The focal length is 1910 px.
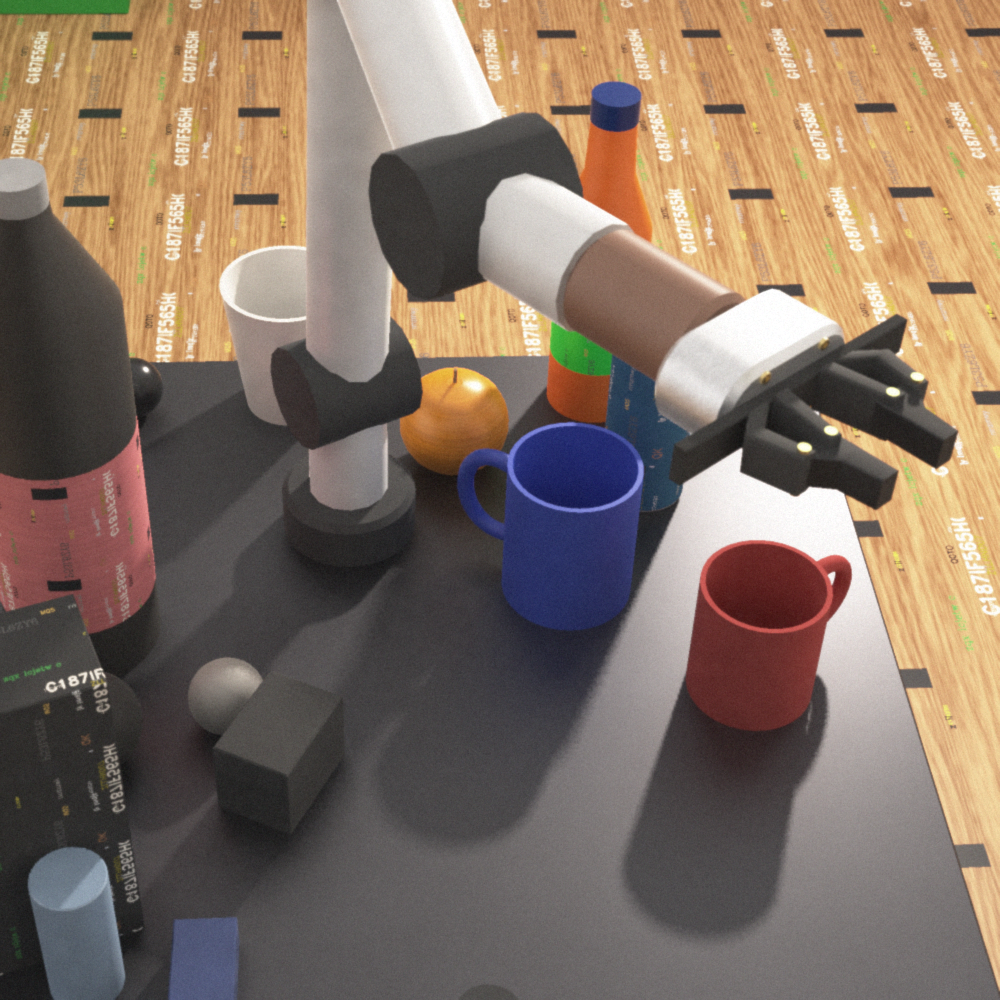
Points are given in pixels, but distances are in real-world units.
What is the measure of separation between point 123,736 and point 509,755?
211 millimetres

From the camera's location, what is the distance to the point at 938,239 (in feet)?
8.400

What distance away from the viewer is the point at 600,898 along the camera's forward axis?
3.239 ft

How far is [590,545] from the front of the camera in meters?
1.084

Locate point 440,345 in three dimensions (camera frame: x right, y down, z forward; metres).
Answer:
(-0.073, -0.190, 2.349)

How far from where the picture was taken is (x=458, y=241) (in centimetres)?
75.6

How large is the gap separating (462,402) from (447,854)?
308 millimetres

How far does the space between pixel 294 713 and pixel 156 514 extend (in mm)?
236

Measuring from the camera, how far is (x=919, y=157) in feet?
8.902

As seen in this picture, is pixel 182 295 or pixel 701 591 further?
pixel 182 295

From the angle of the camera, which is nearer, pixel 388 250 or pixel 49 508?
pixel 388 250

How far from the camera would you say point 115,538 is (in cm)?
102.7

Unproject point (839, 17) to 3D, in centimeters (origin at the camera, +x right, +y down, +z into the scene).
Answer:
(53.7, -76.4, 301.6)

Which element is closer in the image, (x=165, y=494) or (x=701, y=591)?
(x=701, y=591)

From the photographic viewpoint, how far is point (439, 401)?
1188mm

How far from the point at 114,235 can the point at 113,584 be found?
1.535 m

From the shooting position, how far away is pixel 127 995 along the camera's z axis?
3.065ft

